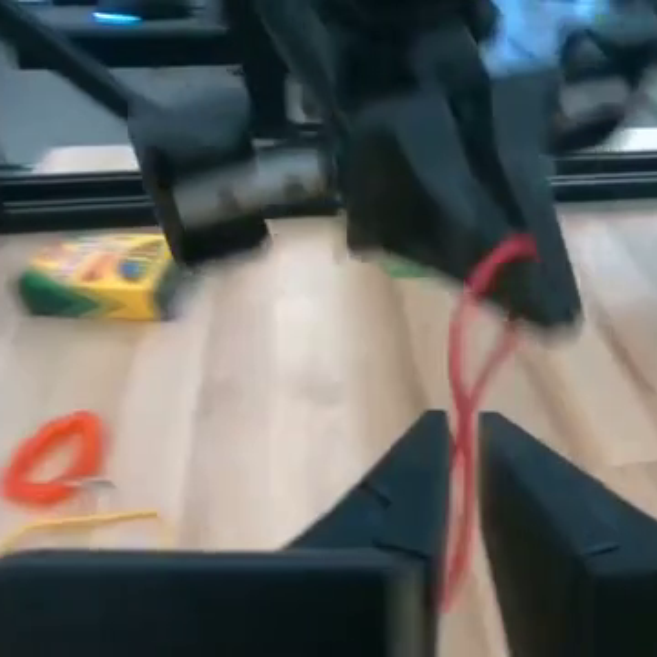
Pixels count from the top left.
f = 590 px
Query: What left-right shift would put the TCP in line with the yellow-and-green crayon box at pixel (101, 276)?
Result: 23.2 cm left or so.
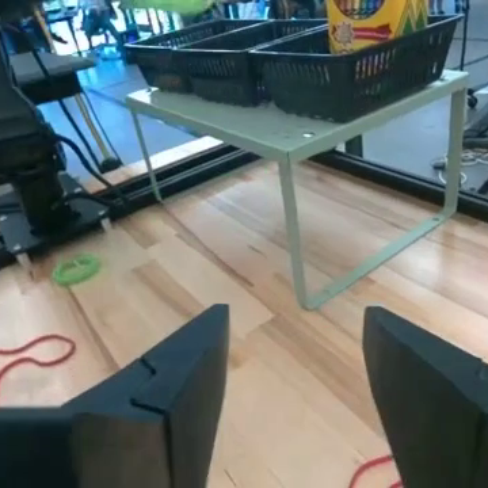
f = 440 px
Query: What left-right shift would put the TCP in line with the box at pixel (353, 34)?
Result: 6.5 cm right or so.
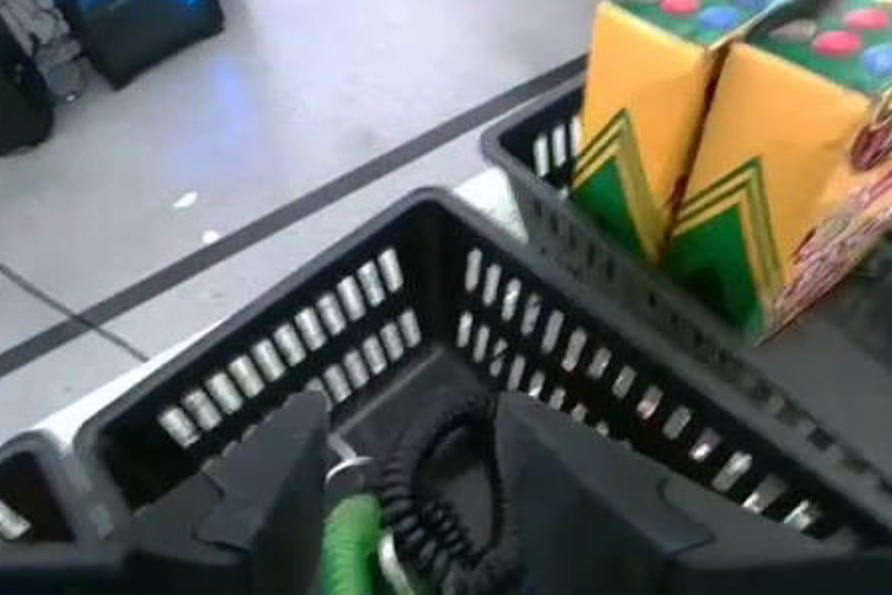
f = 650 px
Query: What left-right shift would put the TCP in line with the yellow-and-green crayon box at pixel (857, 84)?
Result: 7.5 cm right or so.
